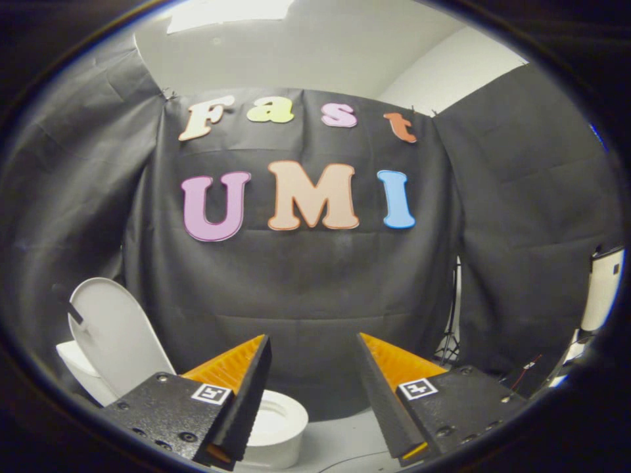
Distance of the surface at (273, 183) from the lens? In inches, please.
32.8 in.
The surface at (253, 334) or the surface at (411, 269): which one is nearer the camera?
The surface at (253, 334).
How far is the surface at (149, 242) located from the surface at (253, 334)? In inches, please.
24.9 in.
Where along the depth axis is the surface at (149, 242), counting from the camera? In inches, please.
28.1 in.
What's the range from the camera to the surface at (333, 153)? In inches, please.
35.6 in.
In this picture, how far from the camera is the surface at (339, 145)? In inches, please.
36.3 in.
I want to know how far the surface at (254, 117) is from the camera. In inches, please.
35.5 in.
